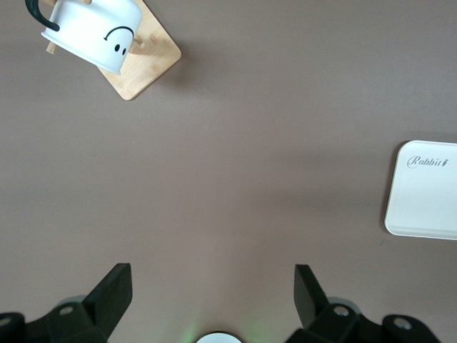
(1) To point my fingers straight at the thin black handle at 53,25, up or down in my image?
Solution: up
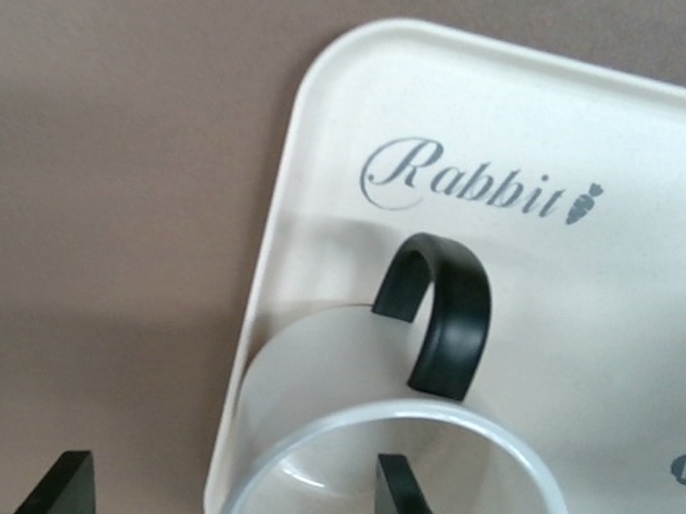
(2) To point my fingers straight at the thin black handle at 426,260, up or down in my image?
Solution: up
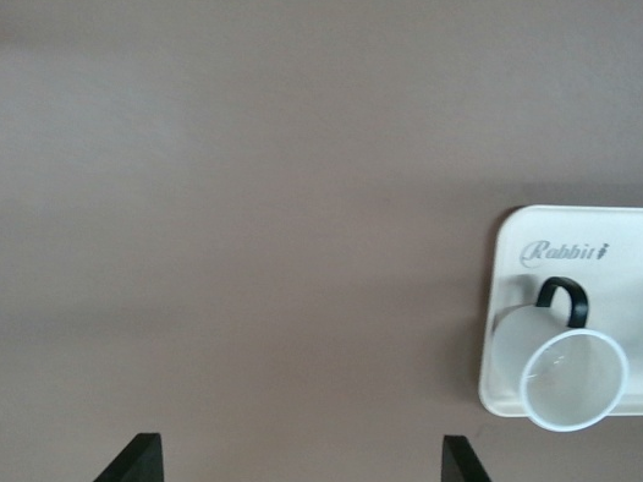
(3) To point my fingers straight at the thin black handle, up or down in my image?
Solution: up
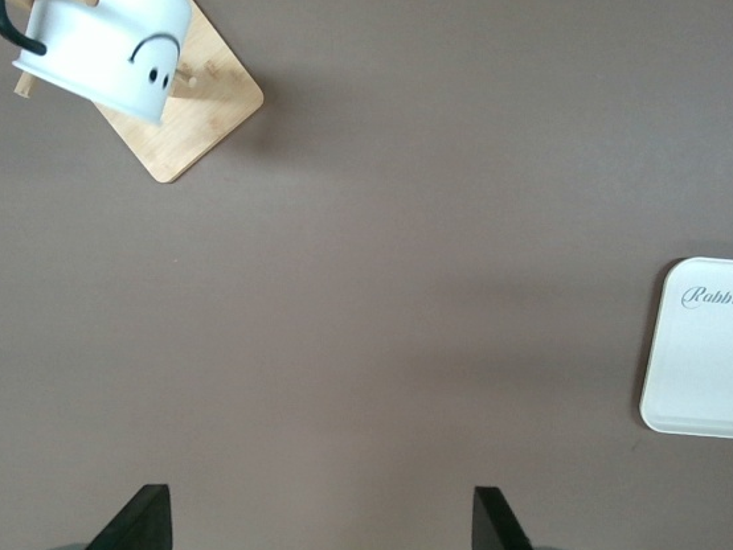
(4) To point my fingers straight at the thin black handle, up or down in my image?
Solution: up
